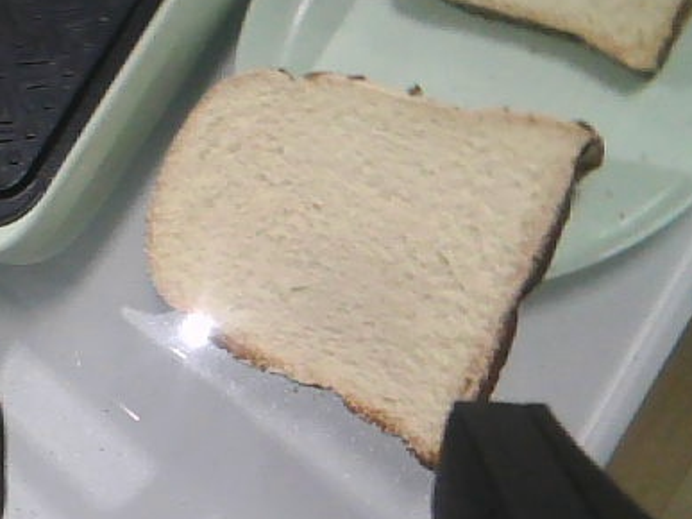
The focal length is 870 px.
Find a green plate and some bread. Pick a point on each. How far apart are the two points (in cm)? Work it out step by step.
Green plate: pixel (331, 8), depth ≈ 35.0 cm
Bread: pixel (356, 229), depth ≈ 28.4 cm
Difference in the image plane ≈ 9.0 cm
Depth difference = 35.0 − 28.4 = 6.6 cm
Distance = √(difference in the image plane² + depth difference²) = √(9.0² + 6.6²) = 11.2 cm
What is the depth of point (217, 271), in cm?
30.3
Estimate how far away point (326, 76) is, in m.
0.300
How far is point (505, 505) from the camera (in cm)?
8.8
